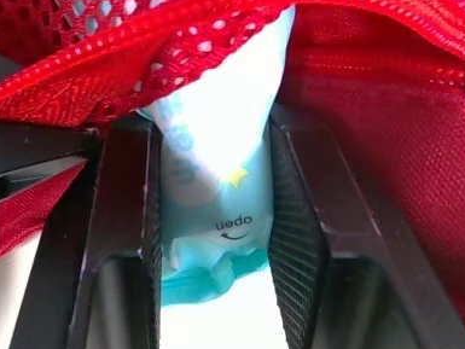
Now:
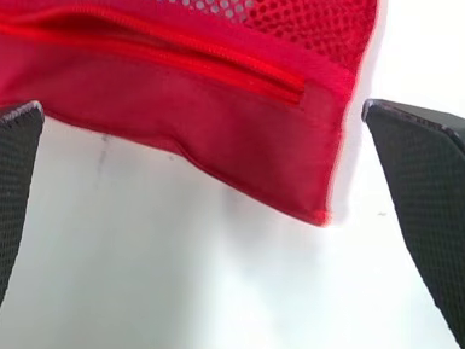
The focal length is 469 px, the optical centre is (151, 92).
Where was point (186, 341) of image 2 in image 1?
out of view
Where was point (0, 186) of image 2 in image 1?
on the gripper
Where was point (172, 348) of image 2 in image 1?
out of view
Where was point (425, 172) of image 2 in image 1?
on the gripper
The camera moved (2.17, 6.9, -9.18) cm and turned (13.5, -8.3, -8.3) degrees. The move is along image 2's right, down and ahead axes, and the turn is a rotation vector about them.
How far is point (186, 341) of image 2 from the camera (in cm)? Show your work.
In image 1: out of view, so can't triangulate
Depth: about 14.4 cm
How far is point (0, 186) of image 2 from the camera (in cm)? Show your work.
In image 1: it moves with the camera, so can't triangulate
Depth: about 7.7 cm
